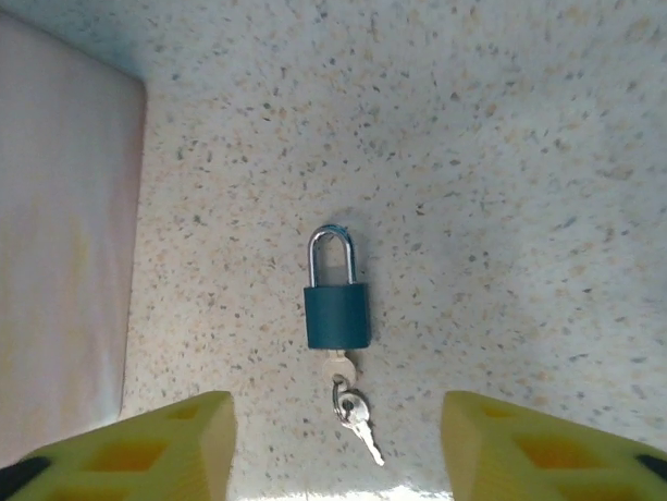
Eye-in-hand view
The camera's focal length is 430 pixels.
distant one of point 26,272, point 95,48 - point 95,48
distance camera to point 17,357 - 15.2cm
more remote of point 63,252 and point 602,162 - point 63,252
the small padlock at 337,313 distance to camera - 16.0cm
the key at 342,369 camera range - 17.1cm
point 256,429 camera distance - 18.3cm
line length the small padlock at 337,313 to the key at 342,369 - 2.7cm
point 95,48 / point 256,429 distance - 20.1cm
